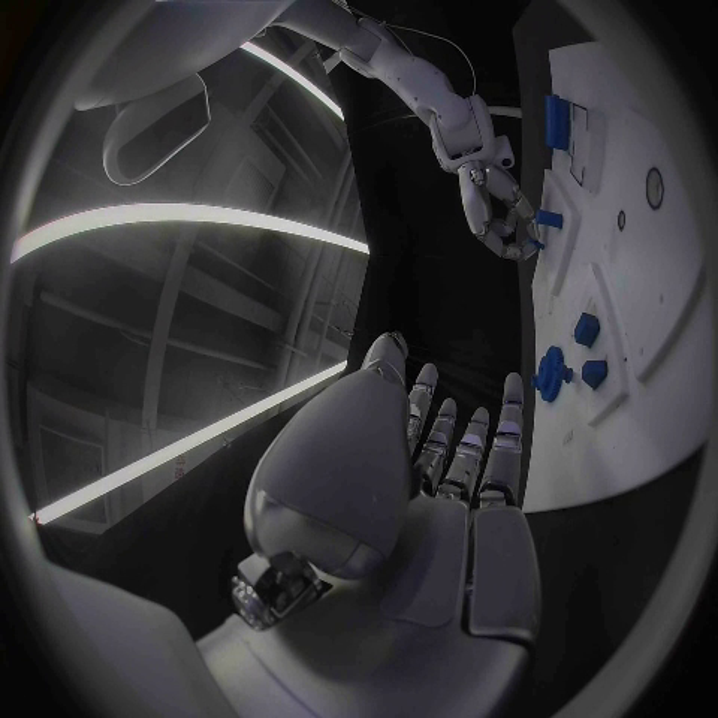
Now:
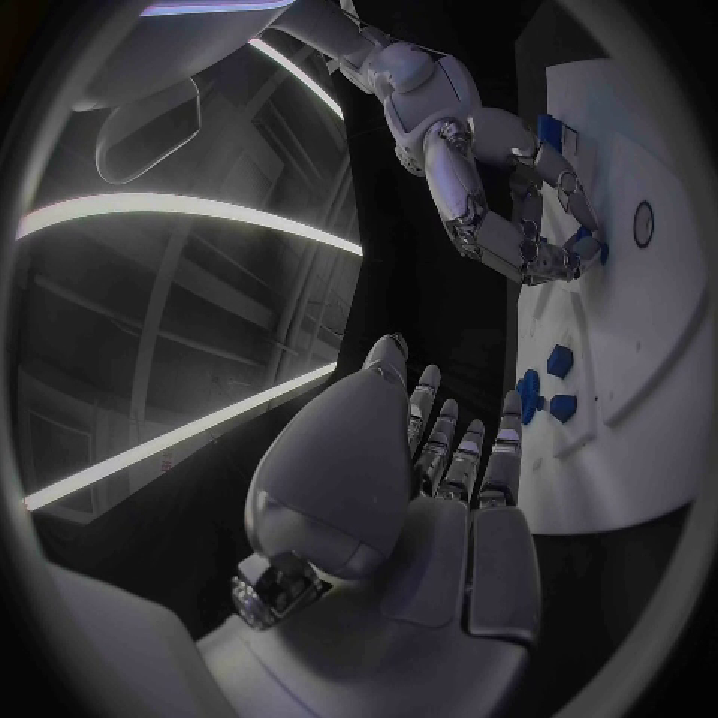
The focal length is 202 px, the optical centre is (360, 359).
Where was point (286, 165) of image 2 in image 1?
[287, 168]
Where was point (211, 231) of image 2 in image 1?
[216, 237]
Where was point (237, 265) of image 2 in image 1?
[243, 270]
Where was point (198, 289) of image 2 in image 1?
[205, 296]
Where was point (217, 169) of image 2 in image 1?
[219, 176]
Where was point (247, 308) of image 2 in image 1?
[255, 312]
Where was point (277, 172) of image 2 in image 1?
[279, 176]
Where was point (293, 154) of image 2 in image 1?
[294, 157]
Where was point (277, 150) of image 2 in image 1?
[278, 153]
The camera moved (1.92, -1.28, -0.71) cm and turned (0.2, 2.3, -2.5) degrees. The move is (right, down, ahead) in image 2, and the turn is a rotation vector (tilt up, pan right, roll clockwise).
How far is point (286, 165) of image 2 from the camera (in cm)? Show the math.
Same point in image 1: (287, 168)
Lens distortion: too large to triangulate
Depth ~ 208.3 cm
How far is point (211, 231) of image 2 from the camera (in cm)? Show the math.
Same point in image 1: (216, 237)
Lens distortion: too large to triangulate
Depth ~ 157.9 cm
